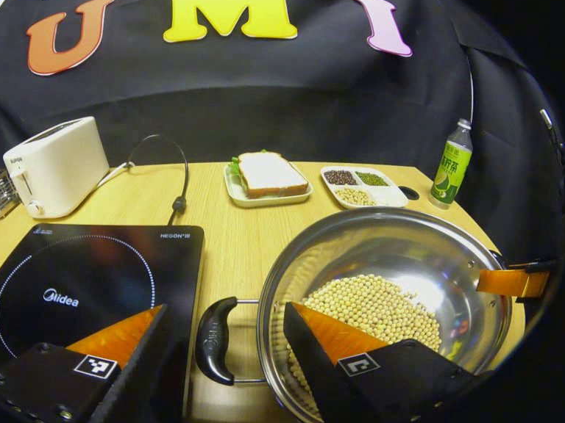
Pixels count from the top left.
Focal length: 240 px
<question>Depth reading at the plate at (x=270, y=202)? No need to be exact.</question>
<answer>0.37 m</answer>
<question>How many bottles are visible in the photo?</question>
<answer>One bottle</answer>
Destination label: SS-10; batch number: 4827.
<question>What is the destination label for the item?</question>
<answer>SS-10</answer>
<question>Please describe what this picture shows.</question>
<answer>The picture shows a wooden table holding a black induction cooktop, a white toaster, a sandwich on a plate, a divided dish, a green-labelled bottle and a metal pot containing pale beans, with gripper fingers in the foreground and a black cloth backdrop bearing colourful letters.</answer>
<question>Using depth, how far is the spot at pixel (x=268, y=316) from the black induction cooktop at (x=85, y=287)? No need to be exact.</question>
<answer>0.17 m</answer>
<question>Checking: how far is the white toaster at (x=56, y=166) from the steel pot at (x=424, y=250)? No need to be exact.</question>
<answer>0.55 m</answer>
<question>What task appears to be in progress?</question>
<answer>Handling a pot of beans, apparently for cooking</answer>
